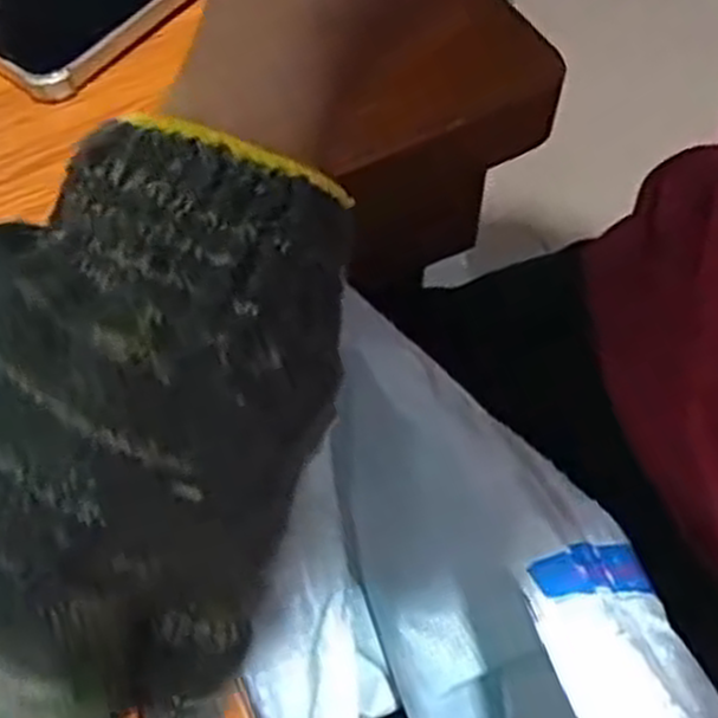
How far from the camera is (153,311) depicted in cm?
16.4

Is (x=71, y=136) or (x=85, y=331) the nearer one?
(x=85, y=331)

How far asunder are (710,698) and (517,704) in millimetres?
109

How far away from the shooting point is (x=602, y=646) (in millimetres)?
266

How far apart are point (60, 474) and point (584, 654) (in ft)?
0.537

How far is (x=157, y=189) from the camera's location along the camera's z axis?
0.174m

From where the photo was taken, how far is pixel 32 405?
16.2 cm

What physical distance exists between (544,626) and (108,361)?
158 mm

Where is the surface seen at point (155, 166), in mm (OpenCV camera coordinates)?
(-39, -37, 176)

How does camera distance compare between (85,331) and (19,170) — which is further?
(19,170)

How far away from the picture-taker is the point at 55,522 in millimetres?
156

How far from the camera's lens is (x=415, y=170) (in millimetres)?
357

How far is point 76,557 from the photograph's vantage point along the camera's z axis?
0.156 m

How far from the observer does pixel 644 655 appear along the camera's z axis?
0.880 ft

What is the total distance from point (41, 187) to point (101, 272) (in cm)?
18.0

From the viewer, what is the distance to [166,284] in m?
0.167

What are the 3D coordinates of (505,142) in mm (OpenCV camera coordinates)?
(56, -84, 368)

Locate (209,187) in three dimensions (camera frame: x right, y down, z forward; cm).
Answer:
(-2.8, -3.2, 17.2)

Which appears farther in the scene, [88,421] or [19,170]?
[19,170]

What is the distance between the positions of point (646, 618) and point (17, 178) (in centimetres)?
25.3
